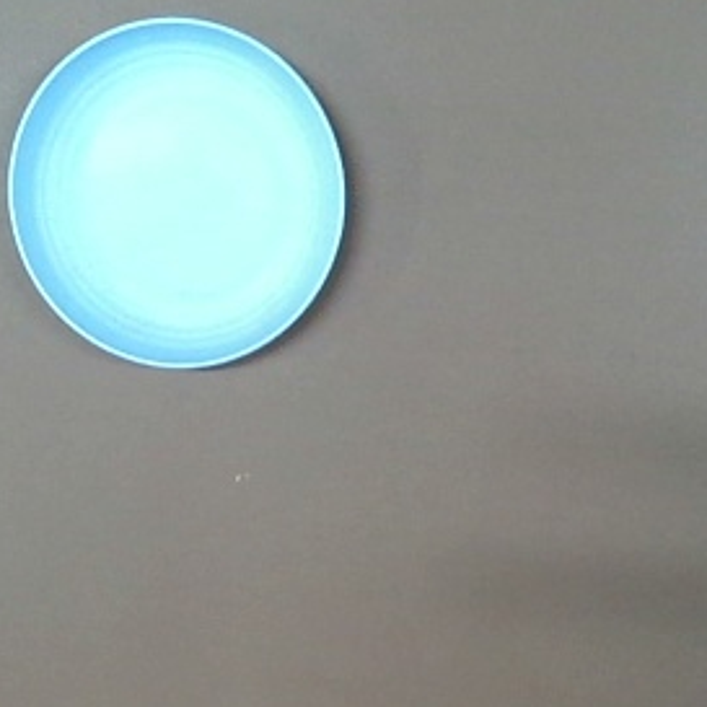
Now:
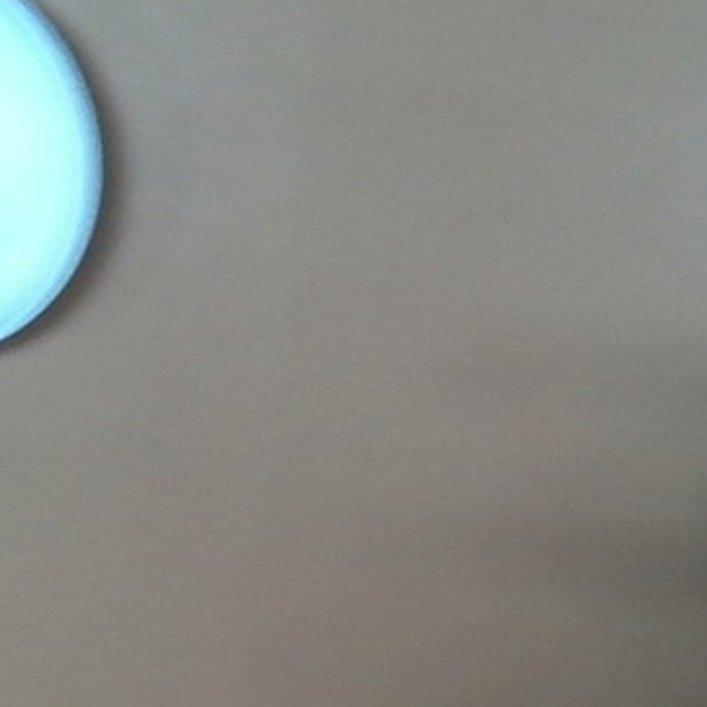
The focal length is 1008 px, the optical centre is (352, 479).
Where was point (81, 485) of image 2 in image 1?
[324, 473]
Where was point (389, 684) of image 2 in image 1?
[597, 640]
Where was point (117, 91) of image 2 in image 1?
[356, 132]
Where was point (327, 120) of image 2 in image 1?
[535, 146]
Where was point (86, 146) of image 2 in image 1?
[339, 178]
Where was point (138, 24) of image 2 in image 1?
[374, 76]
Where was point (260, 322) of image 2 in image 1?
[480, 321]
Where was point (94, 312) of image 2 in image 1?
[336, 320]
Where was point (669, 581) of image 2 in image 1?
out of view
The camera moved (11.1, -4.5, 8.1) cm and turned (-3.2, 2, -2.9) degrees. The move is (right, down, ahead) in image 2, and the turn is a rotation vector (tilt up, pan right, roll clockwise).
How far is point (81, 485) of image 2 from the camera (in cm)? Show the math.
Match in image 1: (324, 473)
Lens distortion: small
Without the rotation = (324, 473) rotated by (3.2, -2, 2.9) degrees = (290, 414)
Shift in x = 290 − 81 = 209 px
Pixels from centre = 290 − 352 = -62 px
Depth = (focal length × move right − pixels from centre × move ahead) / shift = (1008 × 11.1 − (-62) × 8.1) / 209 = (11188.8 − (-502.2)) / 209 = 11691 / 209 = 55.9 cm
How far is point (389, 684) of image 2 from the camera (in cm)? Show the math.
Match in image 1: (597, 640)
Lens distortion: small
Without the rotation = (597, 640) rotated by (3.2, -2, 2.9) degrees = (551, 593)
Shift in x = 551 − 389 = 162 px
Pixels from centre = 551 − 352 = 199 px
Depth = (focal length × move right − pixels from centre × move ahead) / shift = (1008 × 11.1 − 199 × 8.1) / 162 = (11188.8 − 1611.9) / 162 = 9576.9 / 162 = 59.1 cm
